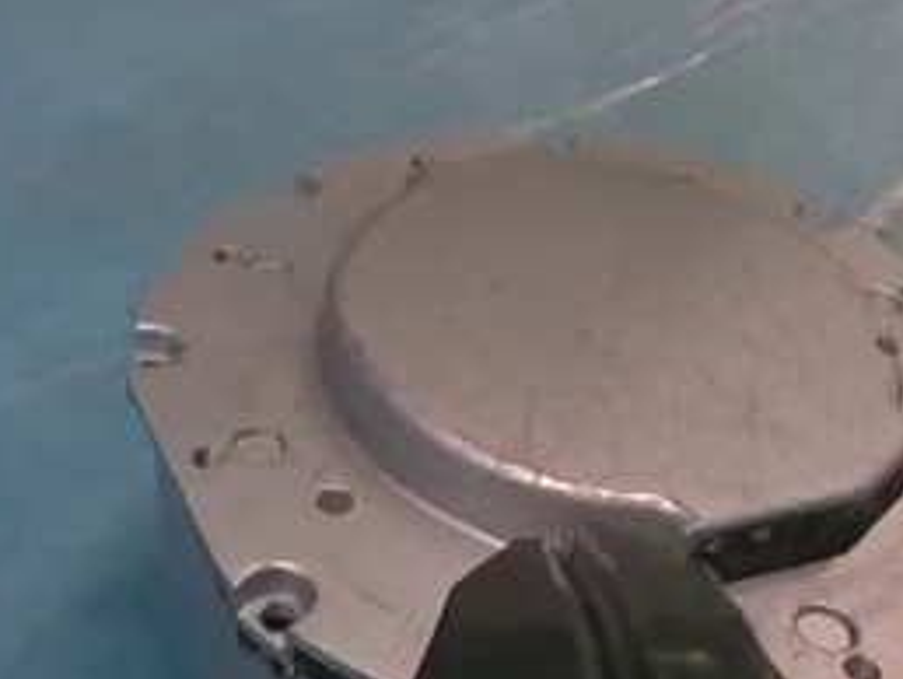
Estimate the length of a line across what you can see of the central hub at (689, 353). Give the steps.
Real size ≈ 5.4 cm
Edge pixels: (319, 331), (899, 367)
Apparent size = √((899 − 319)² + (367 − 331)²) = 581 px
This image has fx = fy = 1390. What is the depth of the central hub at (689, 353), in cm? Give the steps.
Depth = focal length × real size / apparent size = 1390 × 5.4 / 581 = 12.9 cm
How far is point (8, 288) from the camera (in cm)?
20.9
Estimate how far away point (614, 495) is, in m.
0.112
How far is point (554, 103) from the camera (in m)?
0.268
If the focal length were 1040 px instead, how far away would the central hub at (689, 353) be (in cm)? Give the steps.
Depth = focal length × real size / apparent size = 1040 × 5.4 / 581 = 9.7 cm
